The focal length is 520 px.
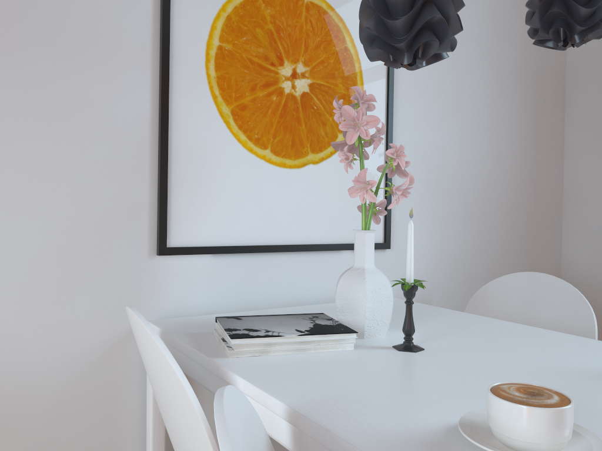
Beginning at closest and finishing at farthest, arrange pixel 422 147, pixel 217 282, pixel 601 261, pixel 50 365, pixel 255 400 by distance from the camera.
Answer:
pixel 255 400 → pixel 50 365 → pixel 217 282 → pixel 422 147 → pixel 601 261

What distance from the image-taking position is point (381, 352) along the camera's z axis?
3.42 ft

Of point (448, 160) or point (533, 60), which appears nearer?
point (448, 160)

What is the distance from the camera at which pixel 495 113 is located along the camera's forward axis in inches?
81.2

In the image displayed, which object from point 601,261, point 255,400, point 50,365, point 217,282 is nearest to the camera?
point 255,400

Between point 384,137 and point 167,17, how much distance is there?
2.59 ft

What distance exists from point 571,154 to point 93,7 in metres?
2.02

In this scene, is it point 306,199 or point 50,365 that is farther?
point 306,199

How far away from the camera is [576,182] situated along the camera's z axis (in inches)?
89.4

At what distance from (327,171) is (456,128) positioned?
24.8 inches

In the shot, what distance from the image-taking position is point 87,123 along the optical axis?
49.2 inches

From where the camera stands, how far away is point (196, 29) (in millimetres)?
1381

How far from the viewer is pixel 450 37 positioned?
2.72ft

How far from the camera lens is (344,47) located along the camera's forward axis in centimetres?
164

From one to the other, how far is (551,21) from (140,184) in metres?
1.01

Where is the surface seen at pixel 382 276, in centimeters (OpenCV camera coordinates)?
(22, 13, 118)

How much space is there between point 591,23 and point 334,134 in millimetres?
746

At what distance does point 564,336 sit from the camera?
1209 mm

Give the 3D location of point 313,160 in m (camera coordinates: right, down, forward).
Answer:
(0.08, -0.18, 1.59)

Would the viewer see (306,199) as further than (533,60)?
No

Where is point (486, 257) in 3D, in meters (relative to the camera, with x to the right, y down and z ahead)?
(0.79, 0.15, 2.05)

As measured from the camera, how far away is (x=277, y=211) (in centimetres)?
152

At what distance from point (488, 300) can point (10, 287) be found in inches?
56.9
